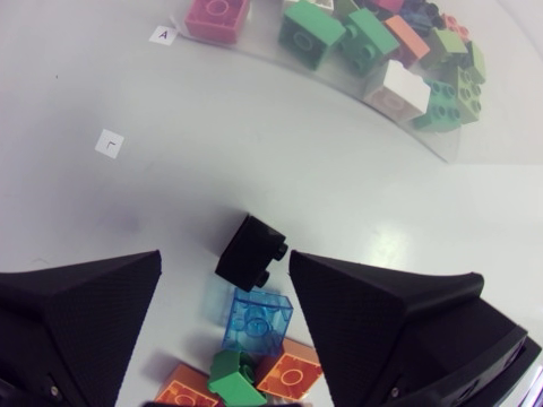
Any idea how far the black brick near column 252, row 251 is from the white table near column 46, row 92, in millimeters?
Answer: roughly 193 mm
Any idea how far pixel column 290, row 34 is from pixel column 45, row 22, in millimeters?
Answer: roughly 231 mm
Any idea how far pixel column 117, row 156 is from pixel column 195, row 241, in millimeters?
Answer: roughly 72 mm
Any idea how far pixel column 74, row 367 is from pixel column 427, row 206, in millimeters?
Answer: roughly 201 mm
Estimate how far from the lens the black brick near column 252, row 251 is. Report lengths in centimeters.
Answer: Roughly 11.4 cm.
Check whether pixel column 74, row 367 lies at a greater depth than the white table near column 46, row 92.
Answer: No.
